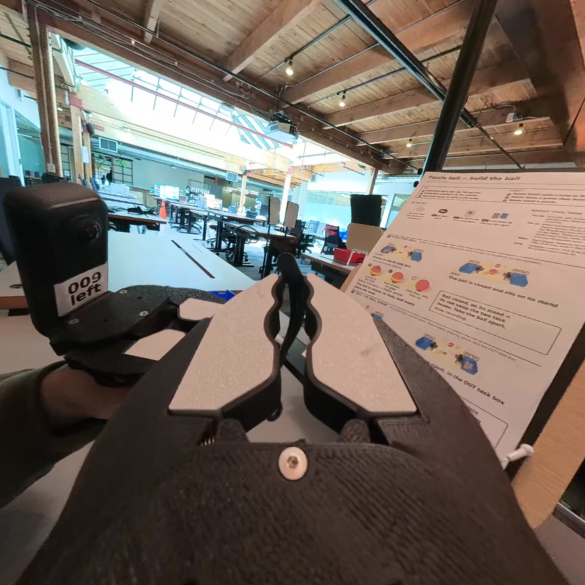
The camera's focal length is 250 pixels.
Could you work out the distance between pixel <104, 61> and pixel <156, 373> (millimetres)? Straight line: 6854 mm.
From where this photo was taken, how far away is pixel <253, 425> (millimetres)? 74 mm from the camera.
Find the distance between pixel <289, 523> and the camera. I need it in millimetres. 42 mm.
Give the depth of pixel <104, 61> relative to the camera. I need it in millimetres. 4393 mm or so.
